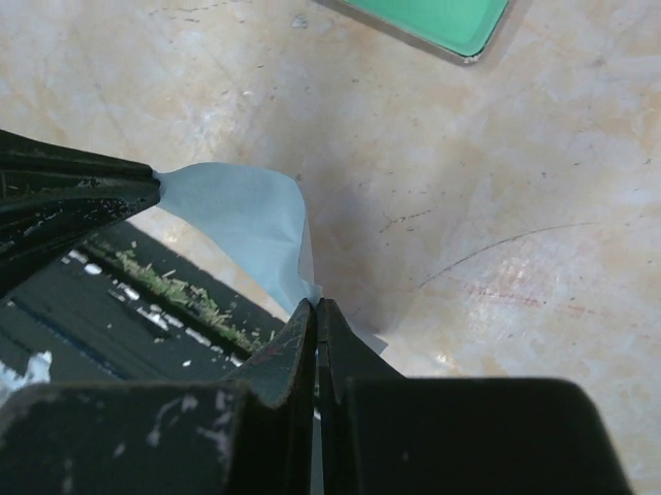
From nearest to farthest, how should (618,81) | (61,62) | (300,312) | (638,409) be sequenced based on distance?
(300,312), (618,81), (638,409), (61,62)

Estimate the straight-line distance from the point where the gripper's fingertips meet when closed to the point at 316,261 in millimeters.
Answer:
105

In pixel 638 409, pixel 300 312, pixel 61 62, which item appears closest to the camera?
pixel 300 312

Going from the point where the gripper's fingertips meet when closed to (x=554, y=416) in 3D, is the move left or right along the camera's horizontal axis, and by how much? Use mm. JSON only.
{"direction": "right", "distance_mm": 22}

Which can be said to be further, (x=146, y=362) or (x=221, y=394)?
(x=146, y=362)

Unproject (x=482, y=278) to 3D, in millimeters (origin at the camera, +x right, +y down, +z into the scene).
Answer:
(89, 16, 235)

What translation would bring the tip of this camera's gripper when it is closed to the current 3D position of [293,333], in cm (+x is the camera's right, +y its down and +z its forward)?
(-0.6, 0.1, -4.3)

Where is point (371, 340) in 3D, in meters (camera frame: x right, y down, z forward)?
(0.025, 0.056, 0.253)

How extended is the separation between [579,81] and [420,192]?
0.099 metres

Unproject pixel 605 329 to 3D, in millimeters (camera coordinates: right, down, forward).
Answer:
(155, 44, 225)

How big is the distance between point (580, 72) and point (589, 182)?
5.7 cm

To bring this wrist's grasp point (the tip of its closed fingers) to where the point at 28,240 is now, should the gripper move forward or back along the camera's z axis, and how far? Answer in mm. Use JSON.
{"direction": "back", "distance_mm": 26}

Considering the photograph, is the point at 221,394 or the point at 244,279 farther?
the point at 244,279

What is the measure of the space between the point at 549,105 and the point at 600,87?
25mm

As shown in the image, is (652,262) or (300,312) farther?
(652,262)

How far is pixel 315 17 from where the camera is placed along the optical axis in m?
0.232

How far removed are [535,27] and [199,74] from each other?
0.194 meters

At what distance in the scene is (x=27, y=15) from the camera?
26.9 cm

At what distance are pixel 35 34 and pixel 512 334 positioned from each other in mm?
364

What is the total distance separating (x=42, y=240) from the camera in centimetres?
12.8

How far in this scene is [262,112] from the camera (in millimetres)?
246

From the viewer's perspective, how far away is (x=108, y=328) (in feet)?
0.947

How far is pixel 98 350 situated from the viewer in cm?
29.1

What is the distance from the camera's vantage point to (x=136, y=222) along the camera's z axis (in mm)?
275

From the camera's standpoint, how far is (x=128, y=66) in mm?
259

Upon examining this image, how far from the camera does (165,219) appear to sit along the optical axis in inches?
10.62

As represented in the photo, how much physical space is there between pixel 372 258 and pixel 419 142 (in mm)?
73
